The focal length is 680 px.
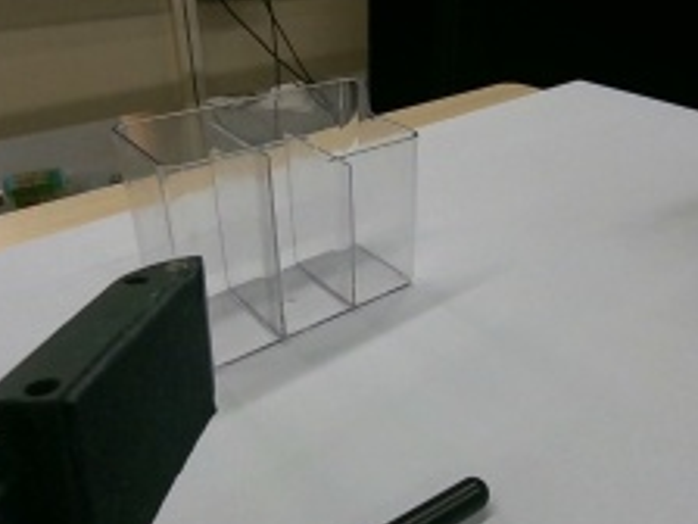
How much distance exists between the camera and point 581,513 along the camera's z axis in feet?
0.775

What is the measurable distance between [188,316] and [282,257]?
0.214m

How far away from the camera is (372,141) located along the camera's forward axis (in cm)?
35.5

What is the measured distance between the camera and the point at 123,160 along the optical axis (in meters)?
0.292

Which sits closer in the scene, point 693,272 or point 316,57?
point 693,272

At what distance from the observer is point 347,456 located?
0.874ft

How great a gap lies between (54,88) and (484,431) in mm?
1572

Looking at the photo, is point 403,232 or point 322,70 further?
point 322,70

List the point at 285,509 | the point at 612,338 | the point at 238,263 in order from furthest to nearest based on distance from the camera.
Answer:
the point at 612,338 → the point at 238,263 → the point at 285,509

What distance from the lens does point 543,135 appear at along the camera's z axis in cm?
56.8

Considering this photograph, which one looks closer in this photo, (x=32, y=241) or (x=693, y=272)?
(x=693, y=272)

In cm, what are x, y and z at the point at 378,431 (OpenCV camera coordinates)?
(1.3, 6.9, 27.6)

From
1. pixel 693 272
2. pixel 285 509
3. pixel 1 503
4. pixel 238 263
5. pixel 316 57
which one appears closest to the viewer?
pixel 1 503

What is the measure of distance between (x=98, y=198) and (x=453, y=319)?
0.317 metres

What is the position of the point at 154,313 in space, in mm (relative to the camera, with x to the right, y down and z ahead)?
(-23, 6, 82)

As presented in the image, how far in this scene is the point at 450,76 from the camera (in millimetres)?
1506

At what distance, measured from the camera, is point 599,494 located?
0.243 meters

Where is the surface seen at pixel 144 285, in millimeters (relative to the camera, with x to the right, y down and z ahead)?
(-26, 3, 89)

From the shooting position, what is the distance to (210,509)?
0.814ft

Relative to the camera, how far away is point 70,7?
152.8 centimetres

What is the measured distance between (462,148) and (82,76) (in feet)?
4.317

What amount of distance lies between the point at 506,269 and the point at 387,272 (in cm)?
7.4

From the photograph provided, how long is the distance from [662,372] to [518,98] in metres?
0.425
